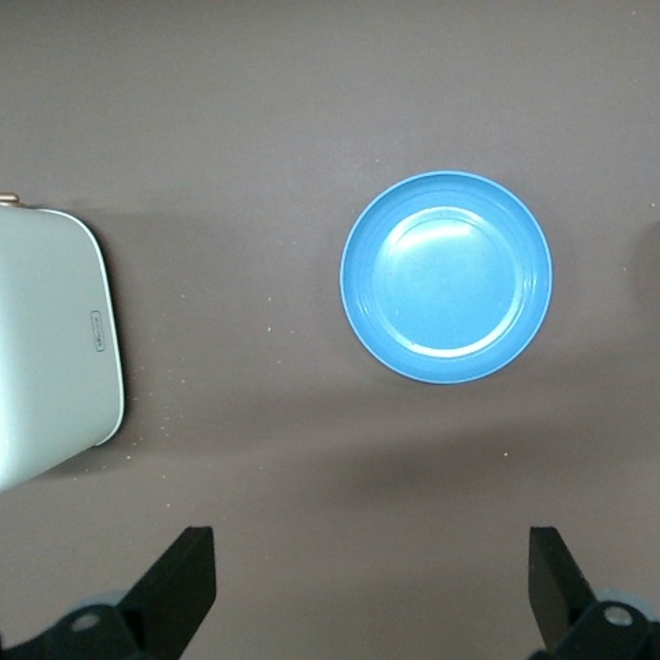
1. Who's farther from the camera here, the white toaster at (43, 392) or the blue plate at (447, 264)? Answer in a sentence.
The blue plate, it's more distant.
2. I'd like to know the width of the blue plate at (447, 264). Round it. Tell me briefly.
Somewhere near 8 inches.
